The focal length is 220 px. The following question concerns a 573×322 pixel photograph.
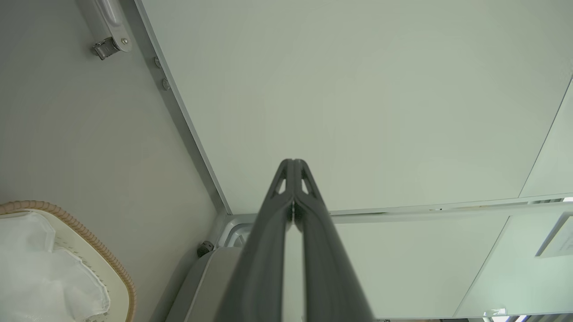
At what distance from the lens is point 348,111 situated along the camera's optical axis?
2.291ft

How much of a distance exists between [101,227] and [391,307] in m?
1.582

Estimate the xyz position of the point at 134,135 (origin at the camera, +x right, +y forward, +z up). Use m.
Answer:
(-0.444, 0.619, 0.101)

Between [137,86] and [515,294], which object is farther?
[515,294]

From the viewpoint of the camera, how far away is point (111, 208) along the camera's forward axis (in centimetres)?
52.2

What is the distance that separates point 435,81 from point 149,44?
3.002ft

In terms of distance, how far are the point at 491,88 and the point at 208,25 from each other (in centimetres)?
83.2

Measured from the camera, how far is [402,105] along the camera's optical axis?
666 mm

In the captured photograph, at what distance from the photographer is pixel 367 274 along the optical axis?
1.173m

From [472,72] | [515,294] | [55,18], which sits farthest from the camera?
[515,294]

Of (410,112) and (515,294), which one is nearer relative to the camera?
(410,112)

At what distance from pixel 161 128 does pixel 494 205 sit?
130.1 cm

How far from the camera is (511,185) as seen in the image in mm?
783

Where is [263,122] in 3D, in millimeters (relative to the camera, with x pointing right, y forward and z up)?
(-82, 749, 163)

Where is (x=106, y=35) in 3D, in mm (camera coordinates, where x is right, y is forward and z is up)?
(-462, 528, 345)

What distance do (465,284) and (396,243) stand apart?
22.32 inches

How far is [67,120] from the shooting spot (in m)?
0.445

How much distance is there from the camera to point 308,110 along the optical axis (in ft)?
2.337

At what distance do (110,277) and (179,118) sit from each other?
2.005ft

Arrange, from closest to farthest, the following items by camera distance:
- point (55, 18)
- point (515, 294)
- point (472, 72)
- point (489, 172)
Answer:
1. point (55, 18)
2. point (472, 72)
3. point (489, 172)
4. point (515, 294)

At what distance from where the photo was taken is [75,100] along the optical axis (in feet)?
1.530

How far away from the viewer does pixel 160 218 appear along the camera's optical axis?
26.57 inches
